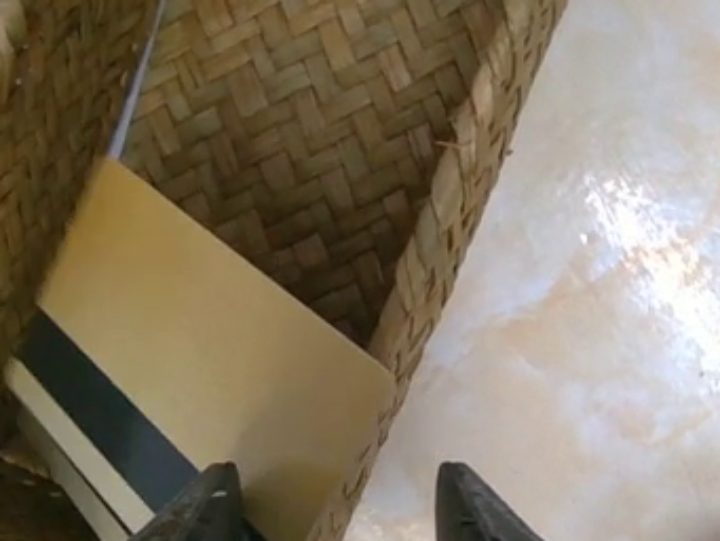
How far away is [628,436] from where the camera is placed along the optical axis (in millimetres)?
208

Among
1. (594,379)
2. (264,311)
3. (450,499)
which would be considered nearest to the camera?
(450,499)

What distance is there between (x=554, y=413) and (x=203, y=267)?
0.293ft

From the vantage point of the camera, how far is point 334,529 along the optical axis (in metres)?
0.169

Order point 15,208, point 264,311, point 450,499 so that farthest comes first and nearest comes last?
point 15,208 > point 264,311 > point 450,499

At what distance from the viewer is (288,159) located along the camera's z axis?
21.5 centimetres

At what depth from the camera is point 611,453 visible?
0.209m

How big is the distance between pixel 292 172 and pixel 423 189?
0.031 metres

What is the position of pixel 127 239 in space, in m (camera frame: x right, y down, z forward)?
(-0.049, -0.006, 0.194)

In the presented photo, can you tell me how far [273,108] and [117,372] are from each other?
7.3 centimetres

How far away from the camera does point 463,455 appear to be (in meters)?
0.213

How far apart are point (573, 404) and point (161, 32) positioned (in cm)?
12.9

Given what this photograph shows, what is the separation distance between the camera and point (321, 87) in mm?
214

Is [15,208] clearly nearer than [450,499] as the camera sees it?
No

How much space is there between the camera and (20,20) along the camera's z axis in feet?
0.530

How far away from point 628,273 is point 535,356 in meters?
0.028

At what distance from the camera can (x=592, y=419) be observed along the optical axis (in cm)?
20.9

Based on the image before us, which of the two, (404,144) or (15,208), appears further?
(404,144)

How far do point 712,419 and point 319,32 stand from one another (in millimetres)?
126

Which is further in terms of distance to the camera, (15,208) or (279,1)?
(279,1)

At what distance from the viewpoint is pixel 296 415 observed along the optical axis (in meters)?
0.153

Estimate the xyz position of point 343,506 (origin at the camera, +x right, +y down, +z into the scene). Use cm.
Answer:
(-0.3, 4.4, 16.9)

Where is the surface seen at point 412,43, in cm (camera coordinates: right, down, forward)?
(1.2, -5.1, 21.2)
